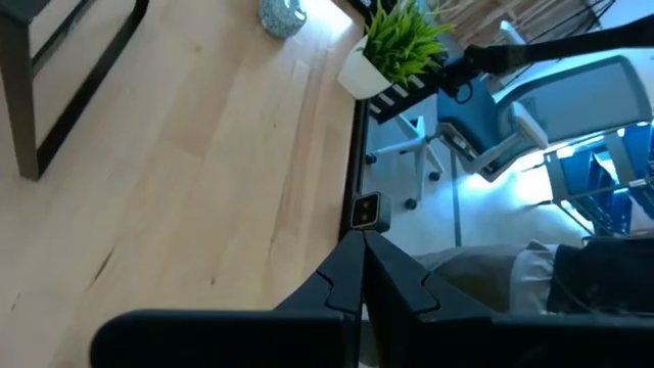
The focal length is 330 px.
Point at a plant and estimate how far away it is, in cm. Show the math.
Pixel: (403, 46)
Edges: (366, 29), (439, 53)
Apparent span = sqrt((439 - 366)^2 + (53 - 29)^2) = 77 px
Physical span ≈ 10.7 cm
Depth = focal length * physical span / apparent span = 330 * 10.7 / 77 = 45.9 cm
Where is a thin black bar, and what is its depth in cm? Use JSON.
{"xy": [18, 65], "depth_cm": 13.5}
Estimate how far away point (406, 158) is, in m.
2.063
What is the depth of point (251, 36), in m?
0.432
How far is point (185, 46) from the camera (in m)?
0.363
